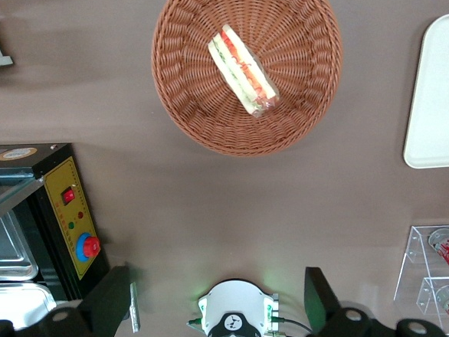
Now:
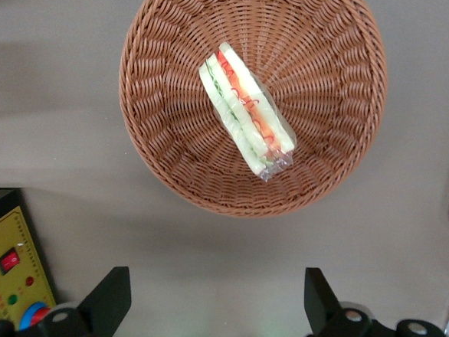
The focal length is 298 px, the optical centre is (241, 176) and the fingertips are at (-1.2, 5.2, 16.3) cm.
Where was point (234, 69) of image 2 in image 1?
[233, 43]
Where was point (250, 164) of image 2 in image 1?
[245, 107]
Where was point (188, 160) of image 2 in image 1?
[201, 115]
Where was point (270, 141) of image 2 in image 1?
[259, 90]
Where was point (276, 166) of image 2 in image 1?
[264, 107]
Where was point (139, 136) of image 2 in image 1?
[166, 95]
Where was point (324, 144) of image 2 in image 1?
[302, 100]
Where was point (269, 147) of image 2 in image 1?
[259, 94]
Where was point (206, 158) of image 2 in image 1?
[214, 114]
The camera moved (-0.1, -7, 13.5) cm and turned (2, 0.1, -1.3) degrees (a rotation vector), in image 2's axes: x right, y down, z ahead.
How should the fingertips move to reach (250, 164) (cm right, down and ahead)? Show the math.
Same point in image 1: (245, 107)
Lens distortion: small
Without the rotation = (245, 107) rotated by (-2, -0.1, 1.3) degrees = (246, 118)
Disparity in y = 118 - 164 = -46 px
Pixels from centre = 118 - 176 = -58 px
Depth = (focal length · move down - pixels from centre · move ahead) / disparity = (298 · (-7) - (-58) · 13.5) / (-46) = (-2086 - (-783)) / (-46) = -1303 / (-46) = 28.3 cm
Right of the camera = (x - centre x) · depth / focal length = (250 - 241) · 28.3 / 298 = 0.9 cm
Down from the camera = (y - centre y) · depth / focal length = (164 - 176) · 28.3 / 298 = -1.1 cm
Offset = (right, down, depth) - fingertips = (0.9, -1.1, 28.3) - (-1.2, 5.2, 16.3) = (2.1, -6.3, 12.0) cm
If I closed now, would that point be between the fingertips? no
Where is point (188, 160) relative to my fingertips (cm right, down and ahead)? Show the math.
Same point in image 1: (201, 115)
Lens distortion: small
Without the rotation = (201, 115) rotated by (-2, -0.1, 1.3) degrees = (202, 125)
Disparity in y = 125 - 160 = -35 px
Pixels from centre = 125 - 176 = -51 px
Depth = (focal length · move down - pixels from centre · move ahead) / disparity = (298 · (-7) - (-51) · 13.5) / (-35) = (-2086 - (-688.5)) / (-35) = -1397.5 / (-35) = 39.9 cm
Right of the camera = (x - centre x) · depth / focal length = (188 - 241) · 39.9 / 298 = -7.1 cm
Down from the camera = (y - centre y) · depth / focal length = (160 - 176) · 39.9 / 298 = -2.1 cm
Offset = (right, down, depth) - fingertips = (-7.1, -2.1, 39.9) - (-1.2, 5.2, 16.3) = (-5.9, -7.3, 23.6) cm
If I closed now, would that point be between the fingertips? no
